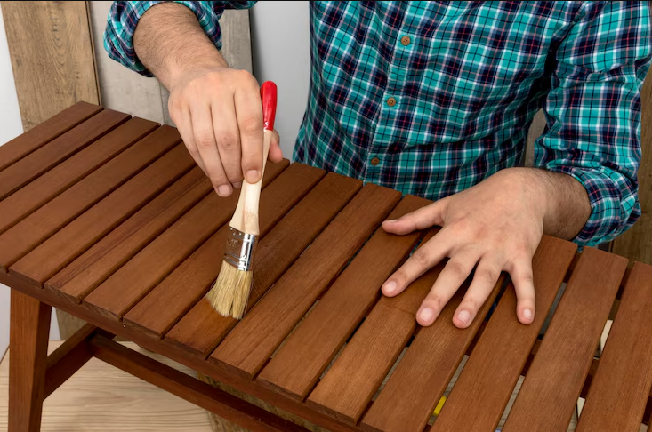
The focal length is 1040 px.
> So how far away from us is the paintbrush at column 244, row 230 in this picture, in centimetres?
Approximately 98.4 cm.
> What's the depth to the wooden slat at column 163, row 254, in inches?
Roughly 41.3 in from the viewpoint.
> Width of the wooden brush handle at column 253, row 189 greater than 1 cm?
yes
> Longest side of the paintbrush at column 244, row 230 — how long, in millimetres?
About 223 mm.
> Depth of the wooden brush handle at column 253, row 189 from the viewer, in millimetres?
Somewhere near 984 mm.
